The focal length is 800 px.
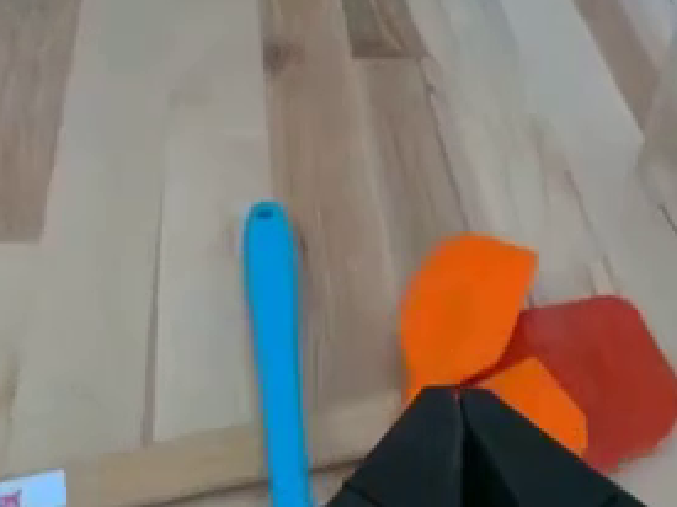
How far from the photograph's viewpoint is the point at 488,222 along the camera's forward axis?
12.88 inches

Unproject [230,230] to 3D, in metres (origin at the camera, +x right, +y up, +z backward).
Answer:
(-0.042, 0.009, -0.315)

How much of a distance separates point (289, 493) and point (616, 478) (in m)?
0.107

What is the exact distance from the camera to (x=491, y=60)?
0.404 metres

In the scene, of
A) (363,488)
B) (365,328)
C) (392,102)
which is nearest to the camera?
(363,488)

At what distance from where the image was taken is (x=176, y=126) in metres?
0.353

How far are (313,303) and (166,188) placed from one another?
0.082 meters

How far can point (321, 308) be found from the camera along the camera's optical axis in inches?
11.49

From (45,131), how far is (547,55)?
0.245 metres

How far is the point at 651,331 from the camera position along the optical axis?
0.967 ft

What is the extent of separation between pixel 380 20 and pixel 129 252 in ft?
0.637

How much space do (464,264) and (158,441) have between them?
119 mm

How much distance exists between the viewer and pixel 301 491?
0.234 m

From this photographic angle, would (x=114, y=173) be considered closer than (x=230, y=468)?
No

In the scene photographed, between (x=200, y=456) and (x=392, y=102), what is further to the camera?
(x=392, y=102)

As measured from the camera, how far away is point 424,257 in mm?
312

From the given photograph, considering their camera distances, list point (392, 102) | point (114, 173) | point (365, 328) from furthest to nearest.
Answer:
point (392, 102) > point (114, 173) > point (365, 328)

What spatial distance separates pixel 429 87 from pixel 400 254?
0.362 ft

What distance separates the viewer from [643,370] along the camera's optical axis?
27.4 centimetres

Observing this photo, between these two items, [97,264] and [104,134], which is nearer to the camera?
[97,264]

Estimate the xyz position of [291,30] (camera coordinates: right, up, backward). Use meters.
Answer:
(-0.023, 0.111, -0.408)

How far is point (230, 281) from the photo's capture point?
0.975 feet

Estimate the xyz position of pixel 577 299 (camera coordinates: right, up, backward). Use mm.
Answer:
(89, -17, -293)
